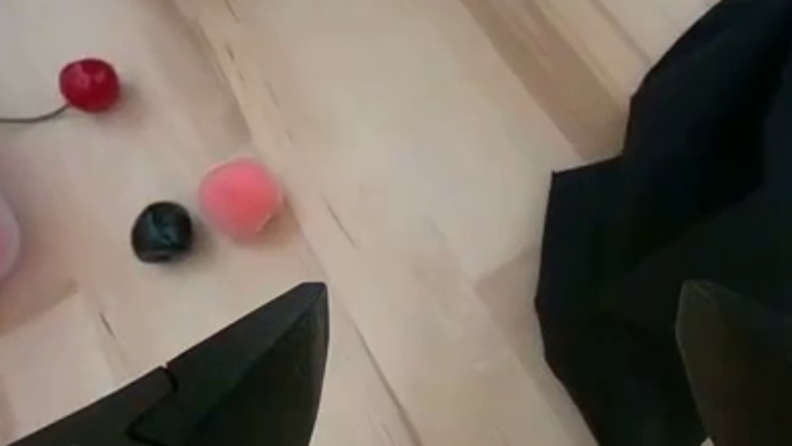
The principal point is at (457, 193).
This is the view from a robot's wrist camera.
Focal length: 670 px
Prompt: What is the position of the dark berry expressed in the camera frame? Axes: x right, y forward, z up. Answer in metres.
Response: (-0.114, 0.260, -0.014)

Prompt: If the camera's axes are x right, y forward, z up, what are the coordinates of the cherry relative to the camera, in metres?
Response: (-0.157, 0.284, 0.048)

